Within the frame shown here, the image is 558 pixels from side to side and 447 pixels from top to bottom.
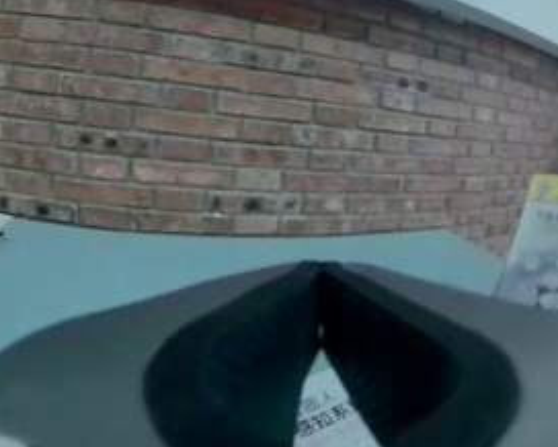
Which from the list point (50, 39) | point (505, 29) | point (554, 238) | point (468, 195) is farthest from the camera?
point (468, 195)

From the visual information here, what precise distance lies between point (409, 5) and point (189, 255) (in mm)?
826

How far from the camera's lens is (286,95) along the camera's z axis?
2.189 feet

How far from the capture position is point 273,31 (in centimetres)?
60.3

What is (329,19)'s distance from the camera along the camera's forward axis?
61.5 cm

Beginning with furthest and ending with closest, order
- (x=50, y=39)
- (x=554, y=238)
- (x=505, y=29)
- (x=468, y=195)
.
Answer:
(x=468, y=195)
(x=505, y=29)
(x=50, y=39)
(x=554, y=238)

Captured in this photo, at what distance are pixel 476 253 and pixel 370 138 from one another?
16.82 inches

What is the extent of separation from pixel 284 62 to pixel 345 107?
191mm

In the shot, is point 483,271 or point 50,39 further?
point 483,271

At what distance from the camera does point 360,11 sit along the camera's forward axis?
2.034ft

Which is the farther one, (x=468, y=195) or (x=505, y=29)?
(x=468, y=195)

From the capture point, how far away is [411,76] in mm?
717

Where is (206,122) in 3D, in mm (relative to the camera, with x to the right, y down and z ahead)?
(-164, -215, 653)

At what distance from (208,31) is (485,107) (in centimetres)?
85.8

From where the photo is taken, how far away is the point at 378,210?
32.99 inches

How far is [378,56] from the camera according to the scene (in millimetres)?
676

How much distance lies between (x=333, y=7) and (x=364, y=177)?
0.445m

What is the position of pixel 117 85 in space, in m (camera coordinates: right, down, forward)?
(-0.352, -0.271, 0.583)

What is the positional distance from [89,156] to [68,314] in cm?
35.3

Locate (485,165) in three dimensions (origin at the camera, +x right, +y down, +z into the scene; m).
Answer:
(0.674, -0.154, 0.887)

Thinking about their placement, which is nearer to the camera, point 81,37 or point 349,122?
point 81,37

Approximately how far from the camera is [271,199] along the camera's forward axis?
75.6 cm

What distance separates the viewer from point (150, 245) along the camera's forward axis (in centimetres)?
67.5
